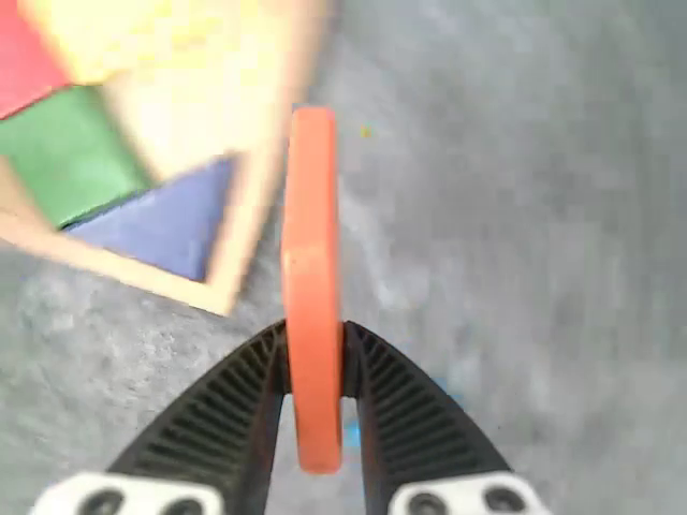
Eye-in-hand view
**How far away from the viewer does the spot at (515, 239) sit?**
176 mm

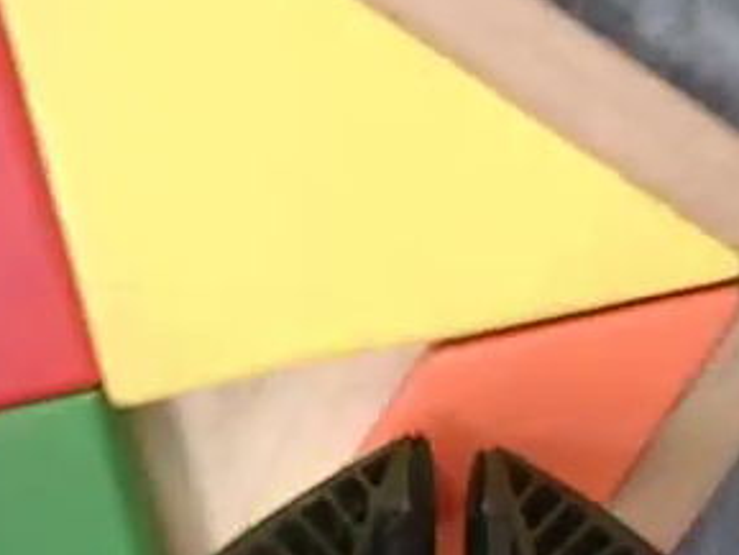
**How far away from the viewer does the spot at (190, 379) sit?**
122 mm

